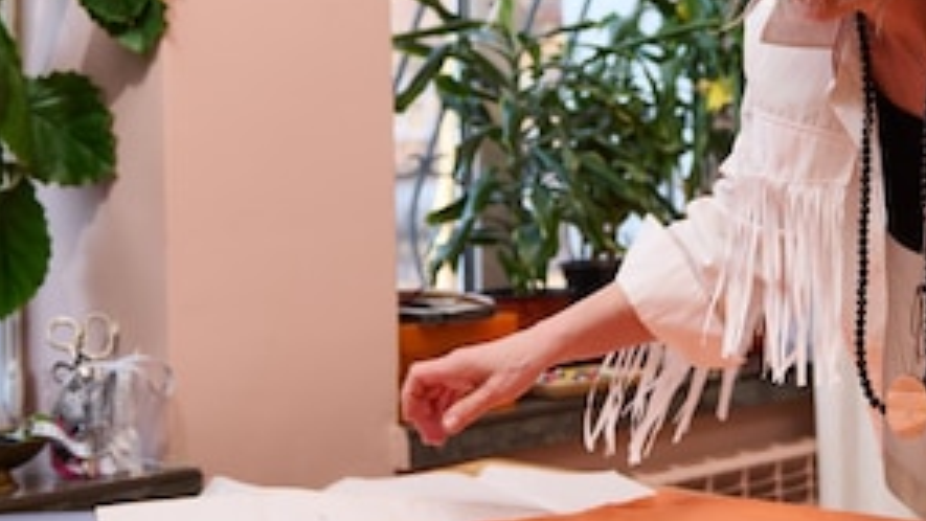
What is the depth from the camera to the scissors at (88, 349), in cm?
220.3
